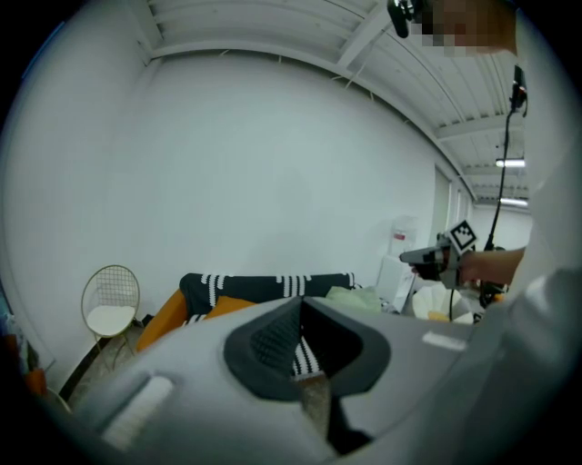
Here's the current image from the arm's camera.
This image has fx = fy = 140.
Question: Locate the sofa and estimate the distance from the camera (meters).
Answer: [265, 289], 1.158 m

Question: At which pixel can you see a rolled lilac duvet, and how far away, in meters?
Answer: Can't see any rolled lilac duvet.

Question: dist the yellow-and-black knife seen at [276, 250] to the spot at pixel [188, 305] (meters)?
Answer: Not in this picture.

Question: Tell me the distance from the viewpoint to the spot at pixel [313, 236]. Give it in meters.
Answer: 1.280

Question: Estimate the camera's range to the spot at pixel [284, 149]. Give it in meters.
Answer: 1.087

